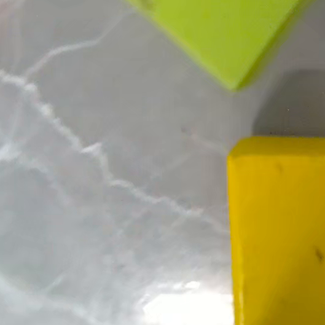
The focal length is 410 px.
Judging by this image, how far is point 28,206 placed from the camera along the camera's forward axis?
0.110 meters

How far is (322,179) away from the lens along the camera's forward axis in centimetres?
6.6

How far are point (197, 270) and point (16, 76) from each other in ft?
0.182

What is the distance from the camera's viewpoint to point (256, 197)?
0.233ft

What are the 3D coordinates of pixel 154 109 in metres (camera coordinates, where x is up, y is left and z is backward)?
(0.010, 0.001, -0.092)

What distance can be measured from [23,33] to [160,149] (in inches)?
1.41

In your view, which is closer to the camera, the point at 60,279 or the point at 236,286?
the point at 236,286

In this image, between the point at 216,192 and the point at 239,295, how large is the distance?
22 millimetres

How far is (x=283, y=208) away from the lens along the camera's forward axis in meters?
0.070

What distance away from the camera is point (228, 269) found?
9.4 cm

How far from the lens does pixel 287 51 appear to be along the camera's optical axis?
77 millimetres

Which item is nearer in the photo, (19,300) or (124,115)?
(124,115)

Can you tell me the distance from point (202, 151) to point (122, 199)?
0.072 feet

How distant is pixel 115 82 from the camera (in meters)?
0.093

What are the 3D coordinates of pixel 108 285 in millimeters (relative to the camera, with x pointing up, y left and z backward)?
(-28, 11, -107)

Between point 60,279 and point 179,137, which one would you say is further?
point 60,279

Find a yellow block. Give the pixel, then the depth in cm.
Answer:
[311,262], 7.0 cm

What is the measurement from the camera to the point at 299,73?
0.077 metres
